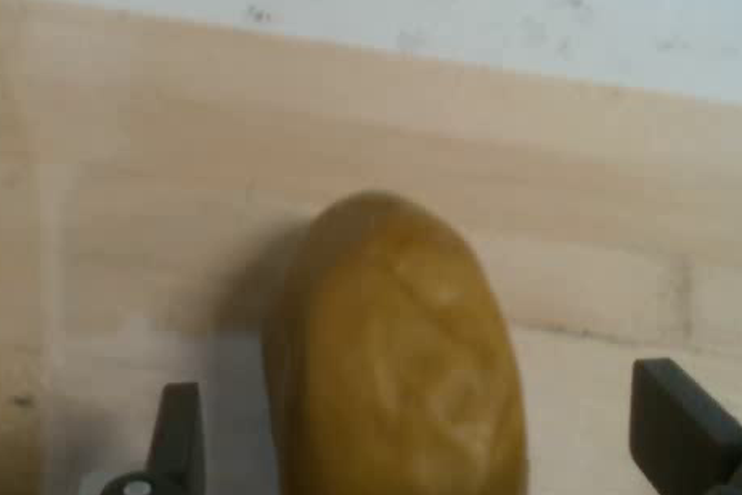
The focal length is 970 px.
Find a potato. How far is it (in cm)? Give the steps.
Location: (391, 373)
Edge pixels: (269, 390), (515, 363)
Size in pixels = sqrt((515 - 269)^2 + (390 - 363)^2) = 247 px
Physical size ≈ 5.0 cm
Distance = focal length * physical size / size in pixels = 970 * 5.0 / 247 = 19.6 cm
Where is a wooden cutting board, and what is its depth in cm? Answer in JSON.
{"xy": [113, 172], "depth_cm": 25.5}
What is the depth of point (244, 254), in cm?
25.1
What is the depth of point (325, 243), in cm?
21.2
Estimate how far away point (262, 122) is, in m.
0.26
